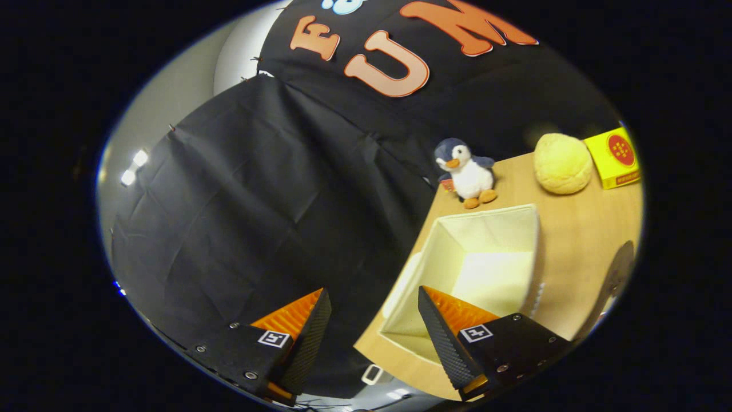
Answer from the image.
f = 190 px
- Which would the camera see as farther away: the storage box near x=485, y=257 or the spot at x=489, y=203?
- Looks like the spot at x=489, y=203.
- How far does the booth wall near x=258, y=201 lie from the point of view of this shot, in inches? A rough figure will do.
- The booth wall near x=258, y=201 sits about 28 in away.
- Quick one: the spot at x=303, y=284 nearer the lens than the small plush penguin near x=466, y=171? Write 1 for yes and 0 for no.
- 0
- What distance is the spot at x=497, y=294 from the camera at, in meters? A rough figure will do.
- It's about 0.26 m away.
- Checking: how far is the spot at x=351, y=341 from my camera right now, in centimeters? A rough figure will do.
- Roughly 75 cm.
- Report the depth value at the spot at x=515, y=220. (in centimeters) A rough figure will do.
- Looks like 23 cm.
